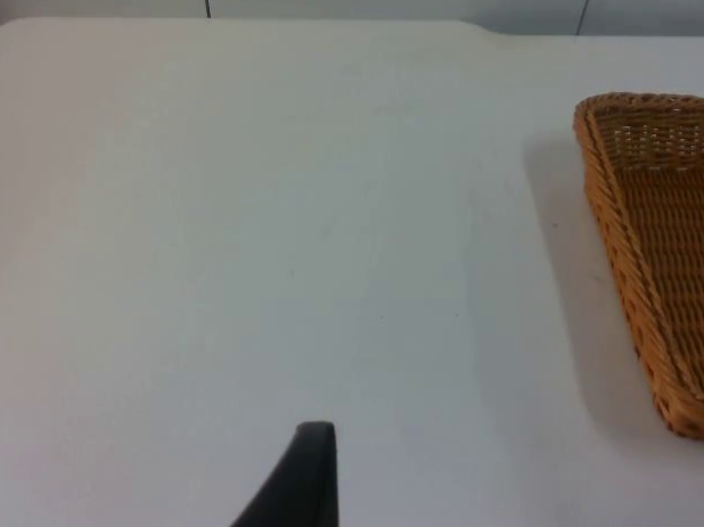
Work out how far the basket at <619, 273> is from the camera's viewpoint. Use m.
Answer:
Roughly 0.482 m.
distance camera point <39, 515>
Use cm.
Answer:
39.2 cm, roughly.
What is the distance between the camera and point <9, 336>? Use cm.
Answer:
That's 47.2 cm.
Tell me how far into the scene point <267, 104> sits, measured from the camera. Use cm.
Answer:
It's 66.3 cm away.
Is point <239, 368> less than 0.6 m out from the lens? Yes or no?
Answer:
Yes.
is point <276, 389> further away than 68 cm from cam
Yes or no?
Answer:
No.
